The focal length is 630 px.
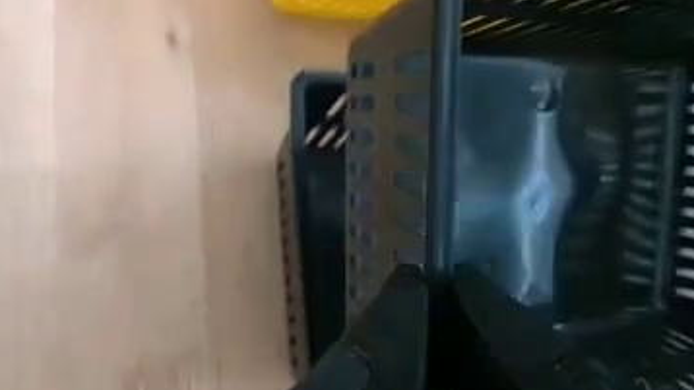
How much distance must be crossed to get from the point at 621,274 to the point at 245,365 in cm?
13.0

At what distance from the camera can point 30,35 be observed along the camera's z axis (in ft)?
0.686

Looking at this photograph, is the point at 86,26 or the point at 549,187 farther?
the point at 86,26

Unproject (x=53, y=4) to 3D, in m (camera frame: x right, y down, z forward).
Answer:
(-0.099, -0.064, 0.214)

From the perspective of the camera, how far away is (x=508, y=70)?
17.1 cm

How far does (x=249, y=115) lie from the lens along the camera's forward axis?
9.39 inches

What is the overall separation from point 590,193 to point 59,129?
0.172 metres

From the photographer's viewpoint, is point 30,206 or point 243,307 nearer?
point 30,206

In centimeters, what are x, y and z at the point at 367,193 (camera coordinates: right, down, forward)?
(0.4, 0.0, 12.7)

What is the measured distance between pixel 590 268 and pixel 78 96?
177mm

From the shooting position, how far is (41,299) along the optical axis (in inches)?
7.78

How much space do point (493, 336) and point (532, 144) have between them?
0.114 meters

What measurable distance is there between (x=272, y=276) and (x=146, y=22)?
0.337ft

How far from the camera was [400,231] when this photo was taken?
4.31 inches

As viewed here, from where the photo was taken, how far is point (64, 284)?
20.1 centimetres

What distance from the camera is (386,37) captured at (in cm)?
11.5

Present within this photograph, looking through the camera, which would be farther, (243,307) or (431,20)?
(243,307)

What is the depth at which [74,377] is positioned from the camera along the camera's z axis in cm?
19.8

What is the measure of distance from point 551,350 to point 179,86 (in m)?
0.187

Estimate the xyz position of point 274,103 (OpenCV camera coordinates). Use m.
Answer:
(-0.028, -0.035, 0.244)

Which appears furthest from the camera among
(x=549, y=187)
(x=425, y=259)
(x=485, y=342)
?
(x=549, y=187)

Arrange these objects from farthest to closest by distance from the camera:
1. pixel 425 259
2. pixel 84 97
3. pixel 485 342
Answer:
pixel 84 97, pixel 425 259, pixel 485 342

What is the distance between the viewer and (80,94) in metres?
0.213
